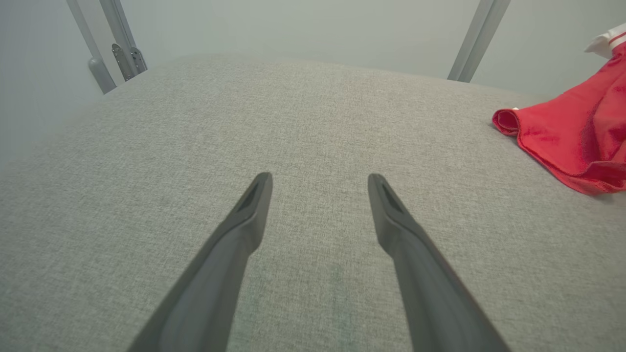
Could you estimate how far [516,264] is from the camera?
152 mm

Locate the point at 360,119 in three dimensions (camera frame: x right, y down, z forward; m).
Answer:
(0.051, -0.052, 0.252)

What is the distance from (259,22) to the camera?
639 mm

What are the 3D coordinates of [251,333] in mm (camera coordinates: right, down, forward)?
(-32, 88, 124)

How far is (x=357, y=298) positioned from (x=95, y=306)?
5.86 inches

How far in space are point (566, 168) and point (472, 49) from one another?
54.2 centimetres

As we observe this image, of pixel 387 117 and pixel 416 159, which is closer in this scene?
pixel 416 159

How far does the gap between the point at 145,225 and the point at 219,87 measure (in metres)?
0.197

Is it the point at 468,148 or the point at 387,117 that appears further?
the point at 387,117

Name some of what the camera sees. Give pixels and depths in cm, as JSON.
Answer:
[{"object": "garment", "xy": [577, 132], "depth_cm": 24.1}]

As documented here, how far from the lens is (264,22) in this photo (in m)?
0.638

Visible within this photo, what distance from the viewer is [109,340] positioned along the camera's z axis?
0.387ft

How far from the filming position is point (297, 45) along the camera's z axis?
66.6 centimetres

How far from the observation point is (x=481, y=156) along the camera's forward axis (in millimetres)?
220

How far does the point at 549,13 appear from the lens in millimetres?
529

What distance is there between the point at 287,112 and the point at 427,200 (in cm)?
16.2

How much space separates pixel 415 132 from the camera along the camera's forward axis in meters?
0.242

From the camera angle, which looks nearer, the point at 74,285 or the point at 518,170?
the point at 74,285
